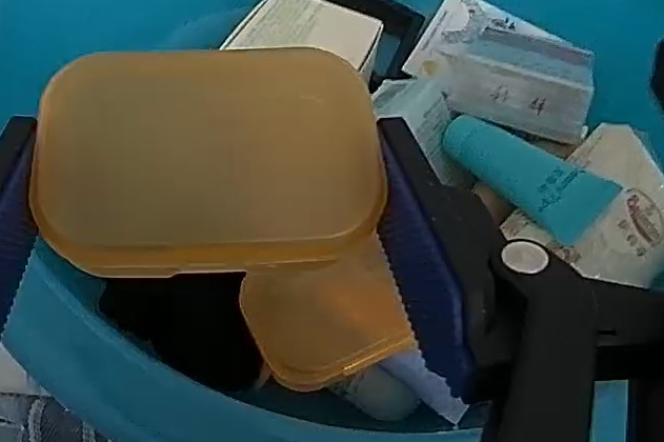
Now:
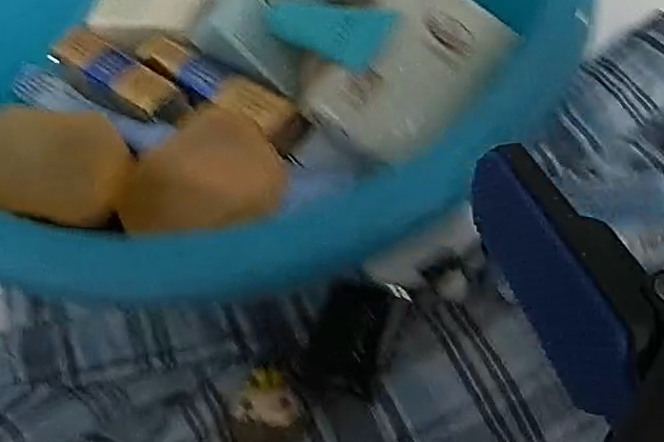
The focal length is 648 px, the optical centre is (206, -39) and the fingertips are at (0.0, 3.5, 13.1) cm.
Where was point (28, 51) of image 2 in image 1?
[125, 43]
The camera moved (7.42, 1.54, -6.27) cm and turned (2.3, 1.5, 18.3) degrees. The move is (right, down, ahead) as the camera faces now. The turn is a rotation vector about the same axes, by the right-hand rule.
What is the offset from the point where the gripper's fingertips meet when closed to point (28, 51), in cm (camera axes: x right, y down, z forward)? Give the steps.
Match in image 1: (125, 43)
Lens distortion: small
With the camera's turn undone = (125, 43) rotated by (-2.3, -1.5, -18.3) degrees = (142, 94)
Parallax in x = 142 - 28 = 114 px
Pixels from centre = 142 - 206 = -64 px
Depth = (focal length × move right - pixels from centre × move ahead) / parallax = (648 × 7.42 - (-64) × (-6.27)) / 114 = (4808.16 - 401.28) / 114 = 4406.88 / 114 = 38.7 cm
Right of the camera ≈ -10.9 cm
Down from the camera ≈ 5.5 cm
From the fingertips = (right, down, depth) - fingertips = (-10.9, 5.5, 38.7) - (0.0, 3.5, 13.1) = (-10.9, 2.0, 25.6) cm
Between the fingers? no
